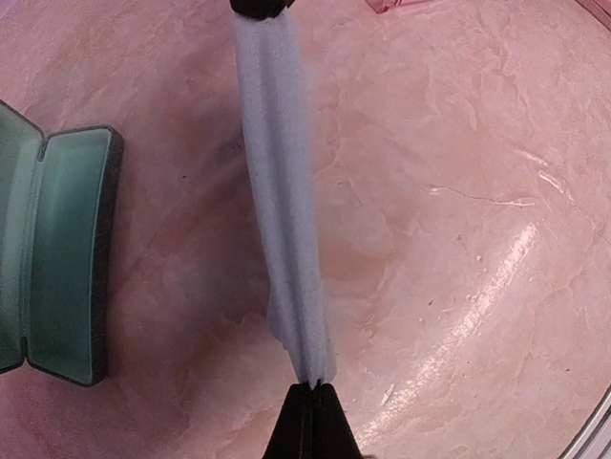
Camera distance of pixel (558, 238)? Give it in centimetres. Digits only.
17.0
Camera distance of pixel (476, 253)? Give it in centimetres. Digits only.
17.2
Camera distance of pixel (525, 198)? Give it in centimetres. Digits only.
17.4
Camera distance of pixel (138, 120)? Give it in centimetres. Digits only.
19.5
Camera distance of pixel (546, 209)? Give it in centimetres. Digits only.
17.3
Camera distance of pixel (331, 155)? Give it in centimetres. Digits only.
18.4
